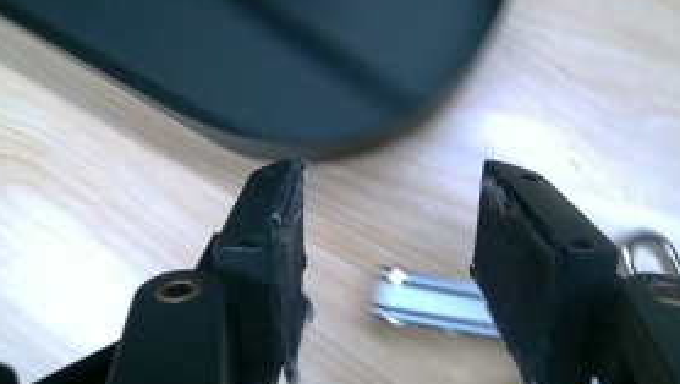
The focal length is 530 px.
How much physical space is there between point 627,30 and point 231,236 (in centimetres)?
19.8

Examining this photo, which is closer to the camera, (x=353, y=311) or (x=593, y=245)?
(x=593, y=245)

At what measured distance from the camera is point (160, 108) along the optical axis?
18.9 centimetres

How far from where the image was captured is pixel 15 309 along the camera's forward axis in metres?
0.199

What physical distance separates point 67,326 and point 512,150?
178 mm

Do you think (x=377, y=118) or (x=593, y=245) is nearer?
(x=593, y=245)

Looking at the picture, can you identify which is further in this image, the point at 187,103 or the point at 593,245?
the point at 187,103

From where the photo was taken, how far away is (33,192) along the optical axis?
0.681ft

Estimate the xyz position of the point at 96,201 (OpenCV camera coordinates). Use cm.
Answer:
(-9.3, 0.4, 20.6)

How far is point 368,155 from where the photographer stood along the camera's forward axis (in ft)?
0.666

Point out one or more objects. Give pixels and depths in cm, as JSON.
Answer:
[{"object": "keys", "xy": [429, 302], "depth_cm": 17.1}]

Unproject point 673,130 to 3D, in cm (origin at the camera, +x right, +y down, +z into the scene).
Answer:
(12.8, -2.3, 20.0)

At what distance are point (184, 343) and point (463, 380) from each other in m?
0.146

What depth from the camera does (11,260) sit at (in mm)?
203

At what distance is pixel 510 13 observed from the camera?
213 millimetres

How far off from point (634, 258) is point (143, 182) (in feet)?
0.606

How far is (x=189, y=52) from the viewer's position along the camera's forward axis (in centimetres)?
21.3

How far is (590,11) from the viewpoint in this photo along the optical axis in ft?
0.693
